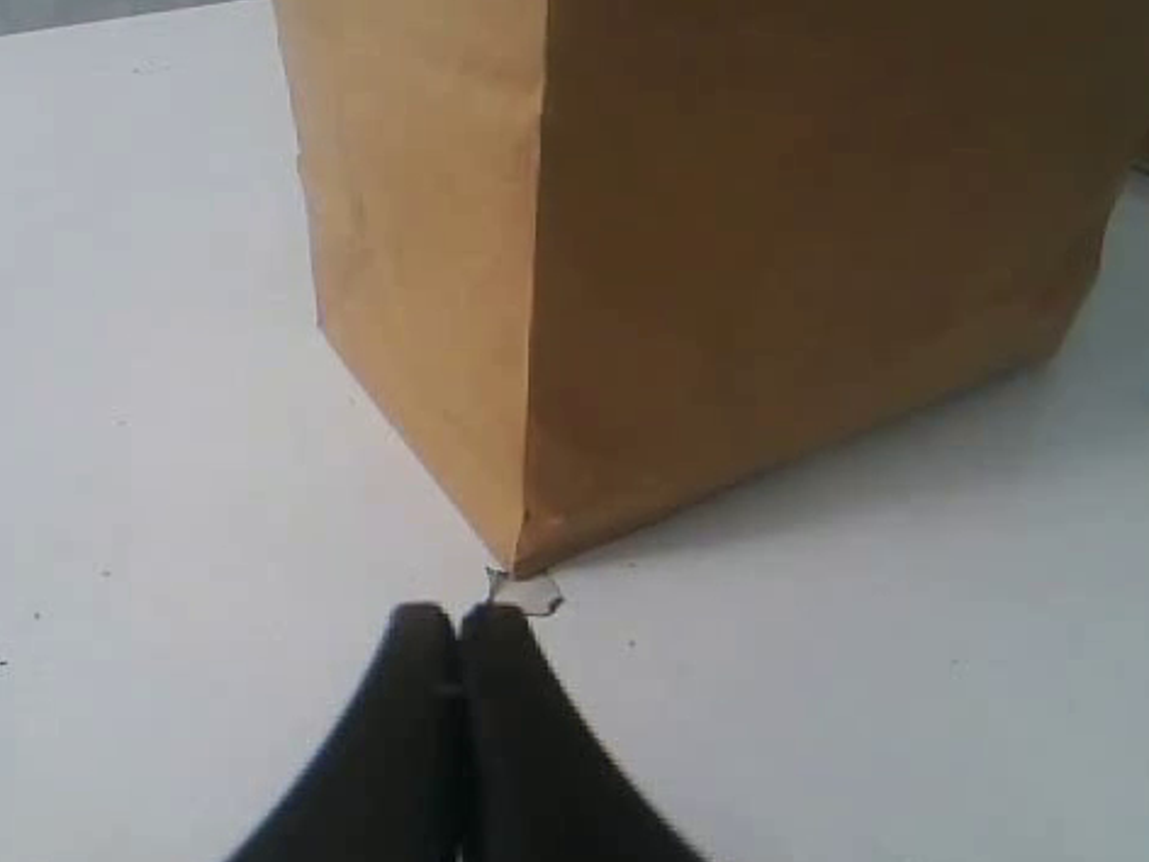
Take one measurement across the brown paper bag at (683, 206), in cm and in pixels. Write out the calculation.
Real size: about 22.1 cm
Edge pixels: (310, 206), (1108, 206)
Size in the image = 1108 - 310 = 798 px
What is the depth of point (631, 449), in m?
0.30
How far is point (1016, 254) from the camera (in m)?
0.32
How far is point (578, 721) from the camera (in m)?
0.09
